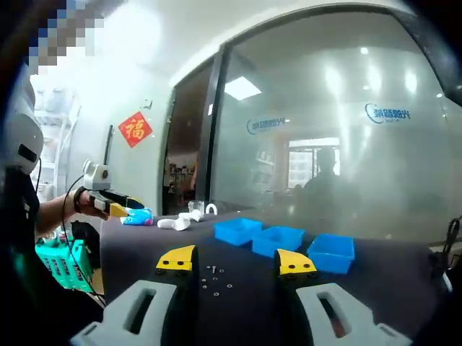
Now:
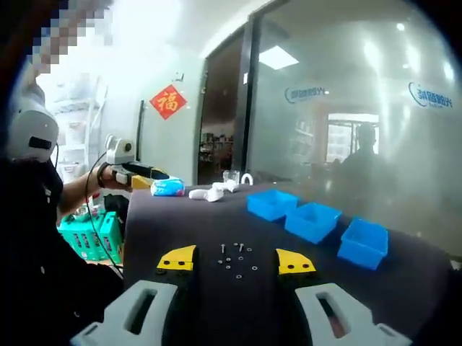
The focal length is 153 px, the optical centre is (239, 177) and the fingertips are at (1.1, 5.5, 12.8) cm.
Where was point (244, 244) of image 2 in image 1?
[216, 267]
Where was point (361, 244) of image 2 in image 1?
[328, 253]
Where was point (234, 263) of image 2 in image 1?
[209, 283]
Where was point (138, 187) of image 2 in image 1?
[116, 214]
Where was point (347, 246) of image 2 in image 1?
[314, 257]
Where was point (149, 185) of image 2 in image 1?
[124, 211]
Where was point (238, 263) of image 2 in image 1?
[213, 283]
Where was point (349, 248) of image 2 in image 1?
[316, 259]
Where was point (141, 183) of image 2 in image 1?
[120, 211]
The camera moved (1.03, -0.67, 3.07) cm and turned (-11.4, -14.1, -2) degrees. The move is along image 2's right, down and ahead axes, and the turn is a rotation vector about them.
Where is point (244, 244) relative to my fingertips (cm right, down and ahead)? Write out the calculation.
Match in image 1: (216, 267)
Lens distortion: too large to triangulate
Depth by eye: about 31.7 cm
Right of the camera: about 1.0 cm
Down from the camera: about 15.0 cm
From the fingertips = (right, down, depth) - fingertips = (1.0, 15.0, 31.7) - (1.1, 5.5, 12.8) = (-0.1, 9.5, 18.9) cm
Between the fingers? no
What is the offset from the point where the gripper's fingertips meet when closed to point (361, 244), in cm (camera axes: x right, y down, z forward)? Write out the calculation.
Match in image 1: (328, 253)
Lens distortion: too large to triangulate
Depth by eye: about 21.6 cm
Right of the camera: about 24.9 cm
Down from the camera: about 13.8 cm
From the fingertips = (right, down, depth) - fingertips = (24.9, 13.8, 21.6) - (1.1, 5.5, 12.8) = (23.8, 8.3, 8.8) cm
Between the fingers? no
